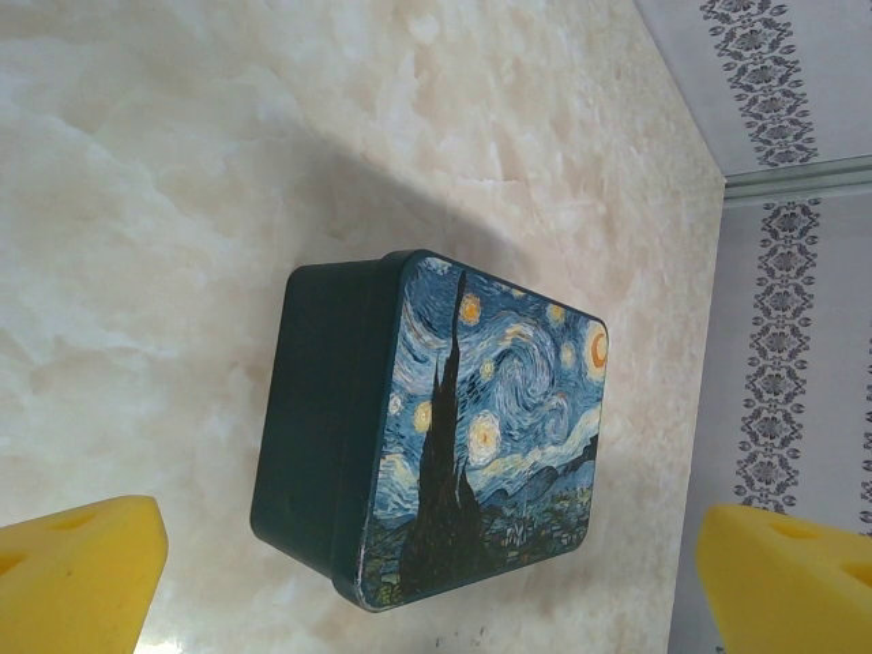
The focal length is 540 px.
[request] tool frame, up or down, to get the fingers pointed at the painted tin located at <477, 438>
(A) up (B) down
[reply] (B) down
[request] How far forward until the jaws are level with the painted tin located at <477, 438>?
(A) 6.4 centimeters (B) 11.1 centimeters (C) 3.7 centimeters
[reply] (B) 11.1 centimeters
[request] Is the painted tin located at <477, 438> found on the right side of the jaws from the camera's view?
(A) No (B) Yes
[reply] (B) Yes
